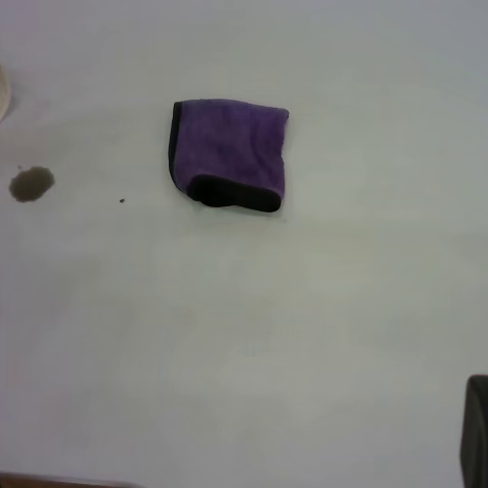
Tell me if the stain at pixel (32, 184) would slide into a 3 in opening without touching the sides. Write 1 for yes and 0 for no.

1

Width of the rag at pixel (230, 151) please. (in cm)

Roughly 10.7 cm.

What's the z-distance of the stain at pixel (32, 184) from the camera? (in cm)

Looks like 57.6 cm.

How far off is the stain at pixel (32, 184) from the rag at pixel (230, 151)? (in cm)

Just about 18.4 cm.

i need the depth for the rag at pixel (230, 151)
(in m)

Maybe 0.587 m.

